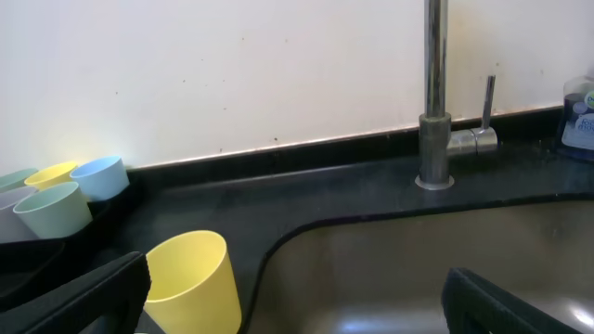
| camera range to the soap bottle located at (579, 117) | 0.40 metres |
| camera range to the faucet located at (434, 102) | 0.37 metres |
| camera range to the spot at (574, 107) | 0.40 metres |
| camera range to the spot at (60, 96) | 0.51 metres |
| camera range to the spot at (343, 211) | 0.39 metres |
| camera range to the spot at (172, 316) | 0.22 metres |
